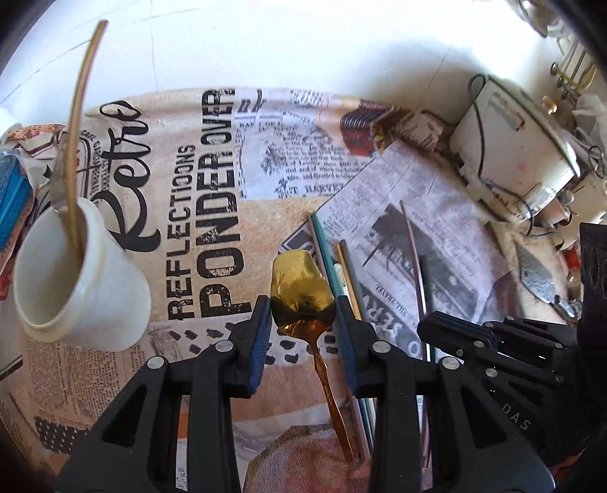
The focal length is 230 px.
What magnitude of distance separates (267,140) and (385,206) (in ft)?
0.556

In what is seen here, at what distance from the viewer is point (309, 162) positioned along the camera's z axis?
0.271 metres

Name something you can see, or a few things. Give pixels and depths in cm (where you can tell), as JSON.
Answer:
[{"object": "gold spoon", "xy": [302, 294], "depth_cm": 11.8}, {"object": "blue crate", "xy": [11, 197]}, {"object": "white cup", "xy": [80, 281]}, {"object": "white wall", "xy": [304, 38]}, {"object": "tan straw", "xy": [74, 127]}]

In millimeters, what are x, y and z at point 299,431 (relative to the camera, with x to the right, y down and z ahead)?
(-3, 142, 135)

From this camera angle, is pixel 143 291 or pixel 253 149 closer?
pixel 143 291

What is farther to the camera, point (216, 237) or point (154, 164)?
point (154, 164)

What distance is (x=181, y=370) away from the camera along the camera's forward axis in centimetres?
6.6

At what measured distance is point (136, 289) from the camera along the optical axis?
0.132m

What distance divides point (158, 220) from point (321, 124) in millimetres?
268

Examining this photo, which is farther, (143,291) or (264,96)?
(264,96)

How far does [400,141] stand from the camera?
358 mm

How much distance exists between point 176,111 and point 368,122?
0.302 metres

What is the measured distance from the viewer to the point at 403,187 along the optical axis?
0.291 m

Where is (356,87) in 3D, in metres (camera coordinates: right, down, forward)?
(0.081, -0.244, 0.296)

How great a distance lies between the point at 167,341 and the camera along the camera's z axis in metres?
0.148

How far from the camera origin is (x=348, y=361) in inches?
3.09

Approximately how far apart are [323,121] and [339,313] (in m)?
0.317

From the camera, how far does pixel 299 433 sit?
0.440 feet
